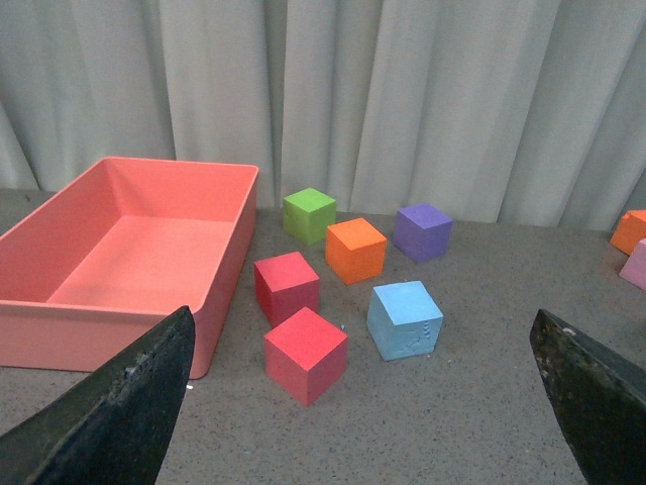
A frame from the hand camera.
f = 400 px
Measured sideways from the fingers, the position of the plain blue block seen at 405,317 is 0.077 meters to the right.
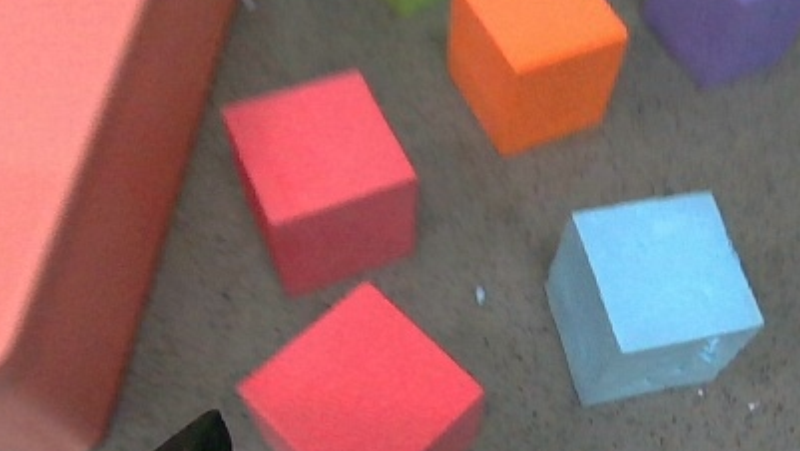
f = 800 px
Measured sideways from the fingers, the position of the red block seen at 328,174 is 0.069 meters to the left.
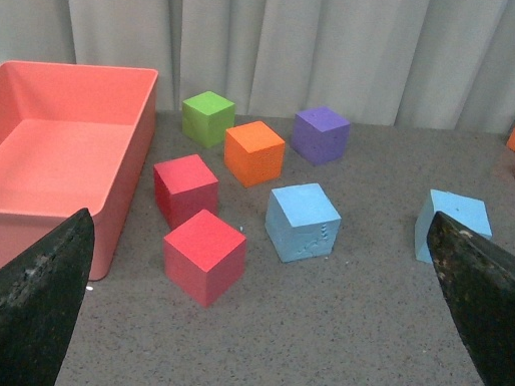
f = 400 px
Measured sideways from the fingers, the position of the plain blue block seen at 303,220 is 0.077 meters to the right.
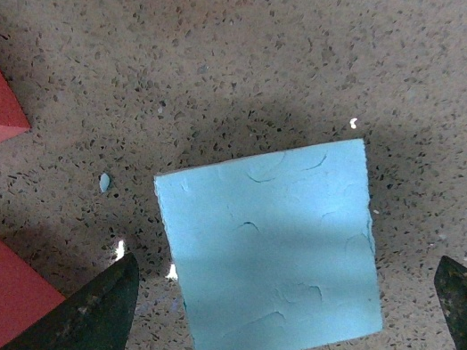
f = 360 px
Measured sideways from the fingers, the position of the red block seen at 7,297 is 0.093 meters to the left.
